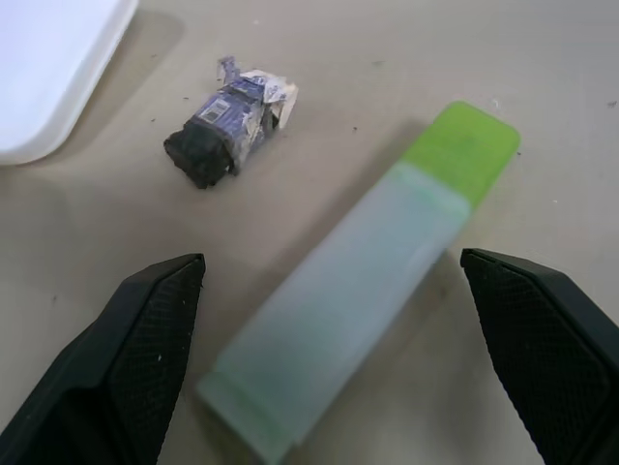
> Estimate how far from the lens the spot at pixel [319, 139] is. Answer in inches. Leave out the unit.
5.2
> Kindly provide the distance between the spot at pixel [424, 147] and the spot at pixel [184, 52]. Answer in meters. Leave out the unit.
0.104
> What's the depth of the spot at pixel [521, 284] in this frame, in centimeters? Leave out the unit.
7.5
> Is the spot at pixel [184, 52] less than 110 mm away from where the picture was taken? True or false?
False.
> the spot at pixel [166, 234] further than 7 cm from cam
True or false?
True.
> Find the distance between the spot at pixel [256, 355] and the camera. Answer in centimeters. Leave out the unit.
8.2
